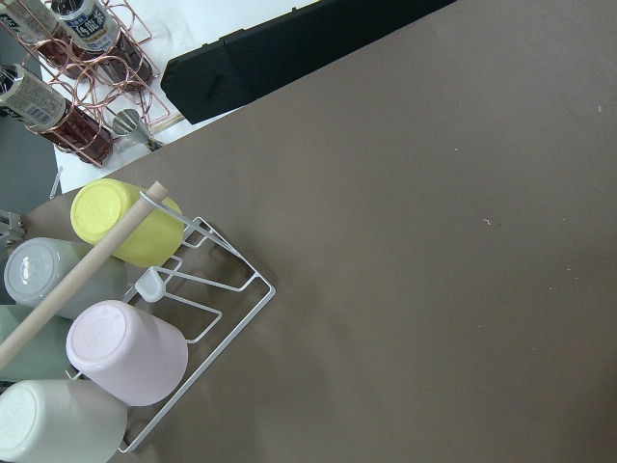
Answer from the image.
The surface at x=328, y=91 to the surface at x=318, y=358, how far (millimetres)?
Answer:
313mm.
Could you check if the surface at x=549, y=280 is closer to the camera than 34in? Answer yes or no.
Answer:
Yes.
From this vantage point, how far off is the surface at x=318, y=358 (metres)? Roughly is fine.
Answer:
0.45m.
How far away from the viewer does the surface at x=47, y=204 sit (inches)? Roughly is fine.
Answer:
23in.
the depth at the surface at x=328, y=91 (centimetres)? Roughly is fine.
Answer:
54cm.
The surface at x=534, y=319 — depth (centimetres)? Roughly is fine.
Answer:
41cm.
